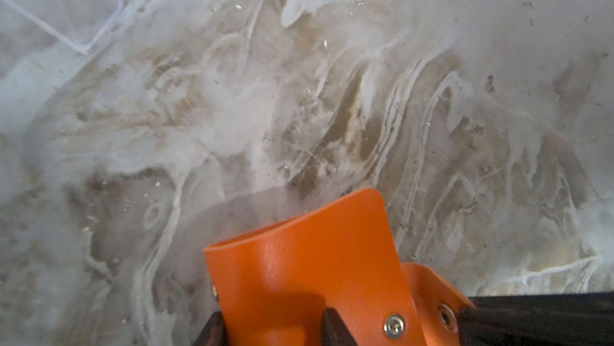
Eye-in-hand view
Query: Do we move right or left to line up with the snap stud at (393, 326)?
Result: right
